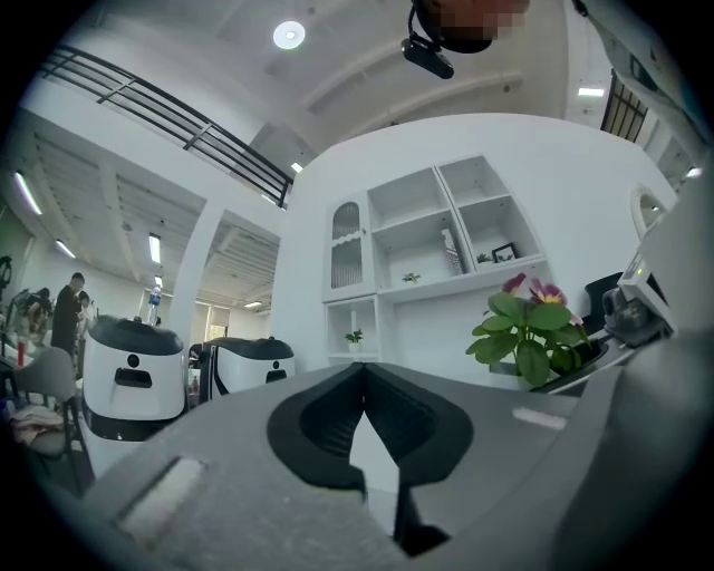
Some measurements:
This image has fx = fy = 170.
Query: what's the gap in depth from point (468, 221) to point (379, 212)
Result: 0.33 metres
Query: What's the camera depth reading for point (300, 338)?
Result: 1.29 metres
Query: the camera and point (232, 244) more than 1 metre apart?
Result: Yes
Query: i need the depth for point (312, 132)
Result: 2.84 metres
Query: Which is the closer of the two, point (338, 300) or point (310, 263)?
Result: Point (338, 300)
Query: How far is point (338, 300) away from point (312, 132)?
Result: 4.02 metres
